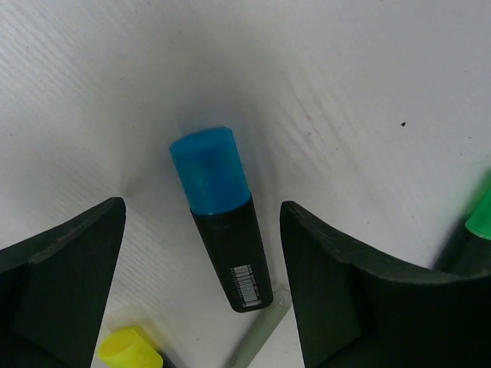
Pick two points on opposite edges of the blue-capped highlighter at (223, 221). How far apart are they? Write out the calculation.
Physical span ~ 2.6 cm
Endpoints: (198, 229), (255, 212)
Apparent span = sqrt((255 - 198)**2 + (229 - 212)**2) = 59 px
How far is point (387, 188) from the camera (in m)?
0.157
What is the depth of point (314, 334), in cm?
9.6
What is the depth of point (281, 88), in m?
0.131
